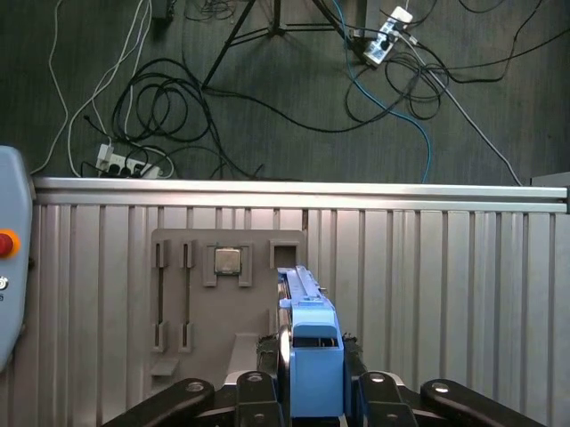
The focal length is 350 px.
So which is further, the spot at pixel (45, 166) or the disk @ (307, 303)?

spot at pixel (45, 166)

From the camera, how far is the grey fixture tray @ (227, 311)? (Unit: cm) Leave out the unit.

47.2

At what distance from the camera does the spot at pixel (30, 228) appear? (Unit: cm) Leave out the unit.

44.4

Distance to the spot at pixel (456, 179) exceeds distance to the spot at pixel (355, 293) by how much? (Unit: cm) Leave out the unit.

85.0

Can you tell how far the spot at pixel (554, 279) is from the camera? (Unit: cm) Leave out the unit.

50.0

